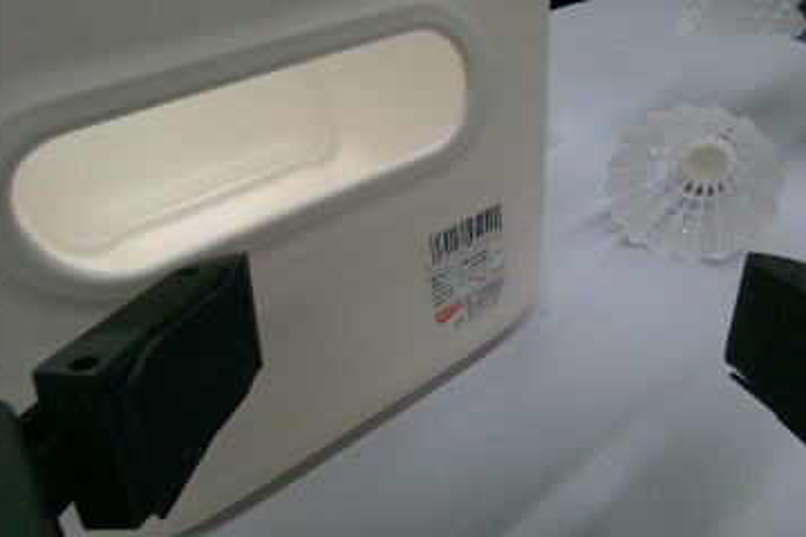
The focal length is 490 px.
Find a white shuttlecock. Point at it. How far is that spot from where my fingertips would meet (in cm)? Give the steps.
Where the fingertips would meet: pixel (502, 277), depth ≈ 11.2 cm
White shuttlecock: pixel (695, 184), depth ≈ 19.7 cm
Ahead = object depth − fingertip depth = 19.7 − 11.2 = 8.5 cm
Right of the fingertips ≈ 8.6 cm
Down from the fingertips ≈ -3.6 cm
Straight-line distance = √(ahead² + right² + down²) = √(8.5² + 8.6² + (-3.6)²) = 12.6 cm
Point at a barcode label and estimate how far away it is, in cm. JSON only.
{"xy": [453, 240], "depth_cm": 13.4}
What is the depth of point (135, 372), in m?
0.057
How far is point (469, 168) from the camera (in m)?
0.126
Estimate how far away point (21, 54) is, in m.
0.065
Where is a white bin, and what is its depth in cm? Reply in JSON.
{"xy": [305, 133], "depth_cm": 32.3}
